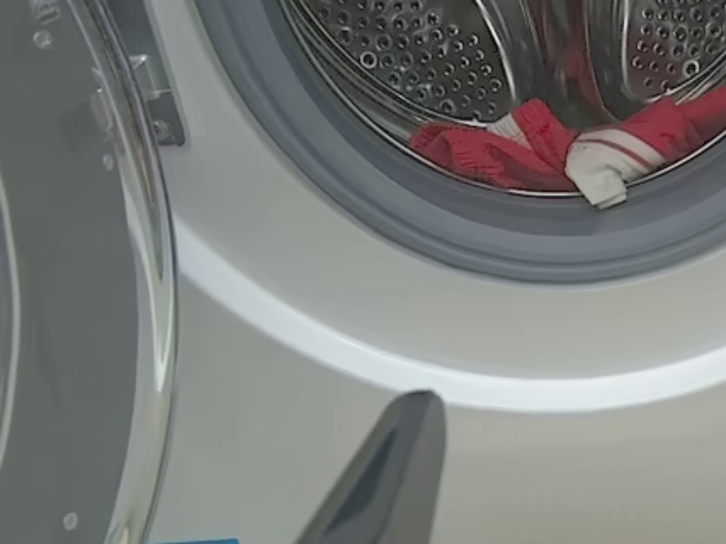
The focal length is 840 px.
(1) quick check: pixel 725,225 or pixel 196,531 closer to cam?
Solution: pixel 725,225
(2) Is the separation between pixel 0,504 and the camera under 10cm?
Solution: No.
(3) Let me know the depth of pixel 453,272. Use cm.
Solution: 41.0
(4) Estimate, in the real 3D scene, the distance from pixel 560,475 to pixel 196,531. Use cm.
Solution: 20.4
